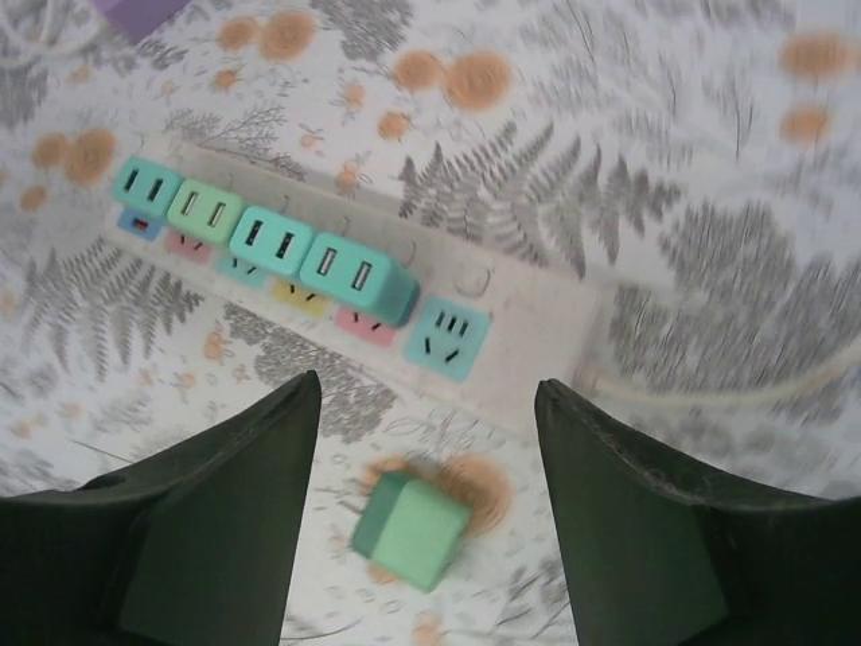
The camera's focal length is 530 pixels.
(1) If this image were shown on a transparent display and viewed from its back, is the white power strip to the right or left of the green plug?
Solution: left
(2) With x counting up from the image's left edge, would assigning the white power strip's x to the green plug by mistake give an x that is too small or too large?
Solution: too large
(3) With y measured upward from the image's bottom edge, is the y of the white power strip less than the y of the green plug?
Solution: no
